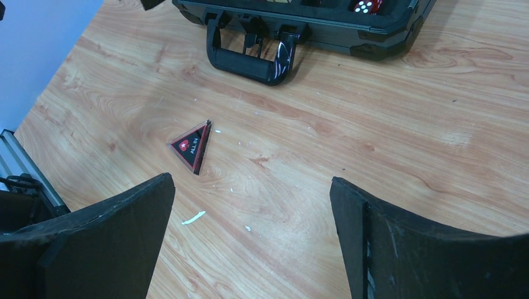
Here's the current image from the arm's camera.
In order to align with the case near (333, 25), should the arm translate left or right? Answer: right
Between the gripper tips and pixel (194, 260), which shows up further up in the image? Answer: the gripper tips
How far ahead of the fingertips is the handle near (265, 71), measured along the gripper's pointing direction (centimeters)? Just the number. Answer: 17.7
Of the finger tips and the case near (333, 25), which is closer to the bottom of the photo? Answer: the finger tips
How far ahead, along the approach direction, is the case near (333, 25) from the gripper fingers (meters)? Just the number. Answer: 0.163
